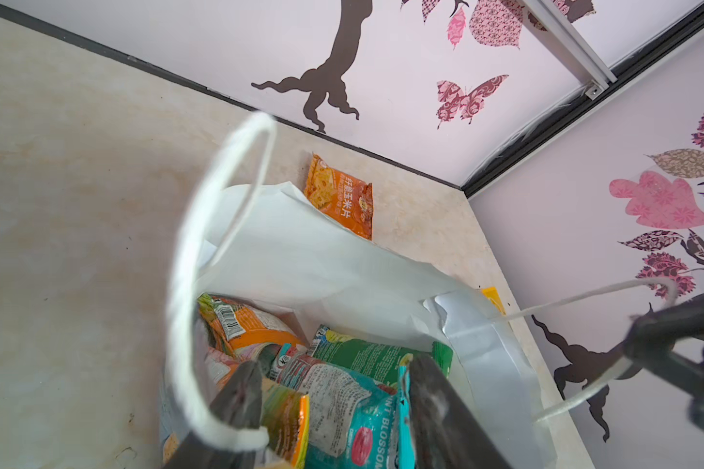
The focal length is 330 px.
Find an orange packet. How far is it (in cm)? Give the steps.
Position in the image: (339, 194)
Edge pixels: (306, 178), (372, 213)
Size in the image = sqrt((372 - 306)**2 + (213 - 178)**2) = 75 px
Physical size ~ 14.2 cm
Depth = focal length * physical size / size in the image = 330 * 14.2 / 75 = 62.5 cm
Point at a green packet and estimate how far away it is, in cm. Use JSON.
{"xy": [374, 359], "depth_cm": 27.3}
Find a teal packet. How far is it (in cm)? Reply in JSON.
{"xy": [352, 456], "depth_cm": 19.9}
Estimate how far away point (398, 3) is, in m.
0.577
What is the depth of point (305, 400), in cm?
17.8
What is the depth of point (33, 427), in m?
0.256
